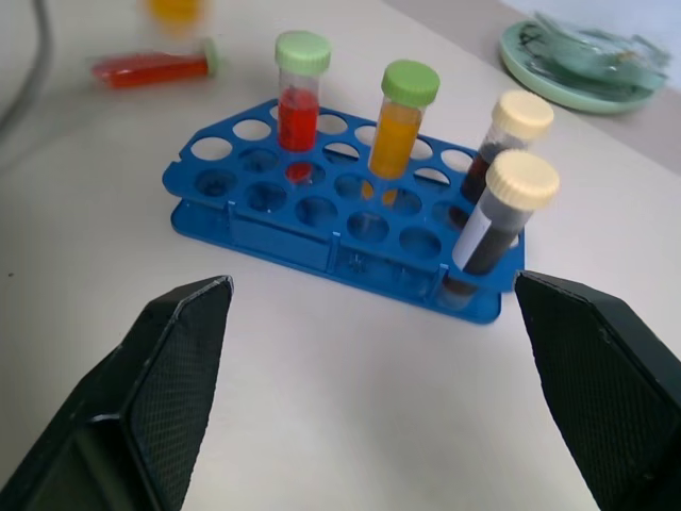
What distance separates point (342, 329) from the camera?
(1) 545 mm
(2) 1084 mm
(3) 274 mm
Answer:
3
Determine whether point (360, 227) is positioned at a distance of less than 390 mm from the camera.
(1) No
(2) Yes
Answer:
2
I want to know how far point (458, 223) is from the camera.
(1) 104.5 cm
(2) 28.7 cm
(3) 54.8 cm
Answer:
2
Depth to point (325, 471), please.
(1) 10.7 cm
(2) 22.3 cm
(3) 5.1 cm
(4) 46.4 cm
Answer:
2
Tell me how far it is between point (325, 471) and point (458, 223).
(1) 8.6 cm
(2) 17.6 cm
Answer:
2
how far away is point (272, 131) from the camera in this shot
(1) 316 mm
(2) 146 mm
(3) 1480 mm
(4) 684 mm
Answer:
1
